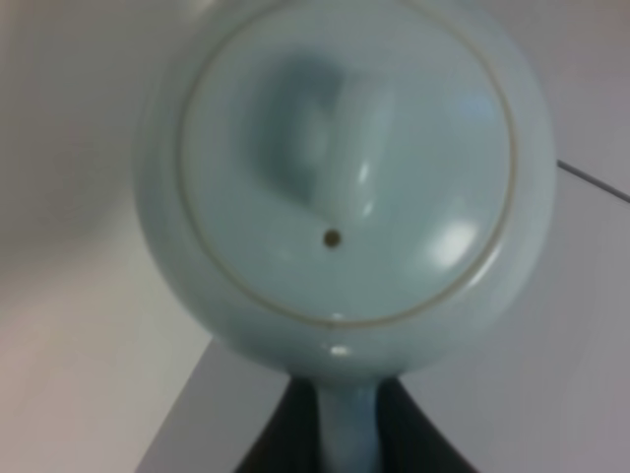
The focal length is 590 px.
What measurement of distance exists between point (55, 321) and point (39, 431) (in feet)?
0.184

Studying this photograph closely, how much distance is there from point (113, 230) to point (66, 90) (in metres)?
0.060

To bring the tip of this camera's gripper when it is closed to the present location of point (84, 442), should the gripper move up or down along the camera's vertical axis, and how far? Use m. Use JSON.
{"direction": "down", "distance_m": 0.059}

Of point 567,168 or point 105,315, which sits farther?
point 567,168

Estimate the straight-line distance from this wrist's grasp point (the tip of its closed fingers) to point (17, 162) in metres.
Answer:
0.107

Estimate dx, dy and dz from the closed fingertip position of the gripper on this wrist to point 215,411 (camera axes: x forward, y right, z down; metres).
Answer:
(0.230, -0.063, 0.069)

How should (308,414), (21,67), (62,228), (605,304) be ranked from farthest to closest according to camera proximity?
(605,304)
(62,228)
(21,67)
(308,414)

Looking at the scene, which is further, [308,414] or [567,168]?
[567,168]

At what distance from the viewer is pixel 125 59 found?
0.172 meters

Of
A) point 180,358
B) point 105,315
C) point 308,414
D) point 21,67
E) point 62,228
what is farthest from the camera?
point 180,358

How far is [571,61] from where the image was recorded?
33.9 centimetres

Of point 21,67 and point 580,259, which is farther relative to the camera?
point 580,259

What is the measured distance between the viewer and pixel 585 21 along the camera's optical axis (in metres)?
0.337

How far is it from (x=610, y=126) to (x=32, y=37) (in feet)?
1.020

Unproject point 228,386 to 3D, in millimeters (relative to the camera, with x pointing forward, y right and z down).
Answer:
(347, -50, 85)

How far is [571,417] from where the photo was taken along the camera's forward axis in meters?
0.365

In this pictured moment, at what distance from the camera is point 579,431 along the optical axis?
1.193 ft

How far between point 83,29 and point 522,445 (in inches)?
13.26

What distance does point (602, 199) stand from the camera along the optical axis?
355 mm

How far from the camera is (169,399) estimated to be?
0.309m

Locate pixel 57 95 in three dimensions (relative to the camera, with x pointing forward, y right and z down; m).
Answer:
(0.160, -0.068, -0.039)

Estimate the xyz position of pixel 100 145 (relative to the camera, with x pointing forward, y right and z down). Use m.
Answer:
(0.182, -0.065, -0.029)

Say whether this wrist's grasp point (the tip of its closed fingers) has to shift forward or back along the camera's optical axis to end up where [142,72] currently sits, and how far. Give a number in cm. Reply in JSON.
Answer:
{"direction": "forward", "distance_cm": 5.9}

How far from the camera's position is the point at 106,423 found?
272mm

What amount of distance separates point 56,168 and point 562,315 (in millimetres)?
300

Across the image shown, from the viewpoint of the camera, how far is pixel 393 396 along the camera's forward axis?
10.4cm

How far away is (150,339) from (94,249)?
7.2cm
